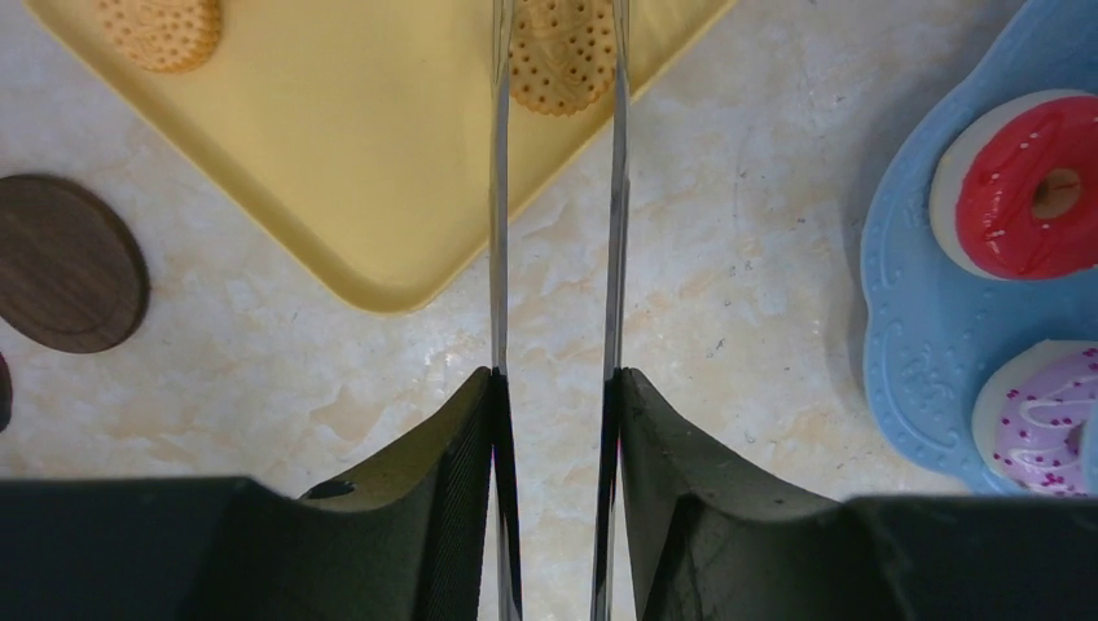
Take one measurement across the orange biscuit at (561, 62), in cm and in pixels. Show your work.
Physical size ≈ 3.8 cm
Endpoints: (510, 62), (614, 62)
Size in the image = 614 − 510 = 104 px
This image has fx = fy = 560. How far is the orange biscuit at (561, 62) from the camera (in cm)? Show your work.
Depth = focal length × physical size / size in the image = 560 × 3.8 / 104 = 20.5 cm
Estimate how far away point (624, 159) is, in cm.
23.5
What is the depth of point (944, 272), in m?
0.232
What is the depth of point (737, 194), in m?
0.235
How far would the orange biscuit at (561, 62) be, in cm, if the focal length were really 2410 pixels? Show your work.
Depth = focal length × physical size / size in the image = 2410 × 3.8 / 104 = 88.1 cm
